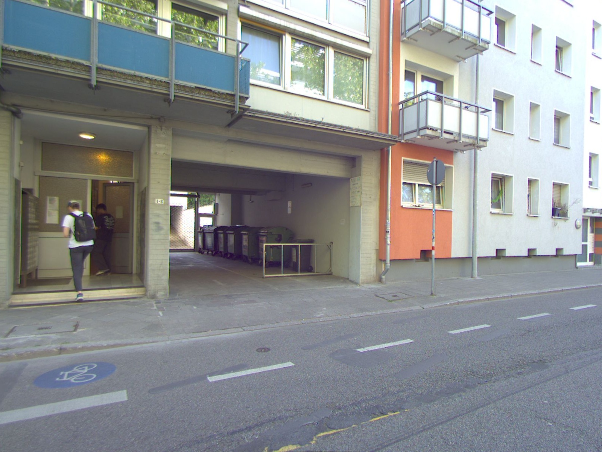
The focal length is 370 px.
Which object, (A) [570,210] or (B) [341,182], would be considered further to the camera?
(A) [570,210]

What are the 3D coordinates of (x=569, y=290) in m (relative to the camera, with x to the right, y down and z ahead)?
(7.25, 1.69, 9.65)

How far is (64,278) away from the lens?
27.4 ft

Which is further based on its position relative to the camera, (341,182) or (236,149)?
(341,182)

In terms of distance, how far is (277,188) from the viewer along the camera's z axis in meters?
15.0

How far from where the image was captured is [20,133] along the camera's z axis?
8.53 meters

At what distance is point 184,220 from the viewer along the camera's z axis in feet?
97.9

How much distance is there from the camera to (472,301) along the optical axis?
26.8 feet

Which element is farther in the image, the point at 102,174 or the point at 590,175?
the point at 590,175

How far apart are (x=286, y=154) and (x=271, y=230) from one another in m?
4.18

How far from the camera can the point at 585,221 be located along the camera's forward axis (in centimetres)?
1624

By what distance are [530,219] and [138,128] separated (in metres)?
13.3

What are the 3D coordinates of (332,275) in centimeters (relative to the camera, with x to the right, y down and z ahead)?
(90, 137, 1062)

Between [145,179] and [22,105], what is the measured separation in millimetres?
2224

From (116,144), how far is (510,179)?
12.5 m

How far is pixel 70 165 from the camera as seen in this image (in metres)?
9.08

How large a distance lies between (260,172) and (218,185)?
1.66 m

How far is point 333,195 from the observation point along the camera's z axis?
11444 mm

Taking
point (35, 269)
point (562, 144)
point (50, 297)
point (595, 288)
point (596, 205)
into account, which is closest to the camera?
point (50, 297)

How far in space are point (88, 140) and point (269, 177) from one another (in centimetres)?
646

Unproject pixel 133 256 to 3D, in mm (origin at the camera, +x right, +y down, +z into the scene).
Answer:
(-4275, 745, 9697)

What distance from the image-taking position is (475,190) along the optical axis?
11933mm

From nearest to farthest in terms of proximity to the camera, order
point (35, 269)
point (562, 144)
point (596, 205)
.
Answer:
point (35, 269) → point (562, 144) → point (596, 205)
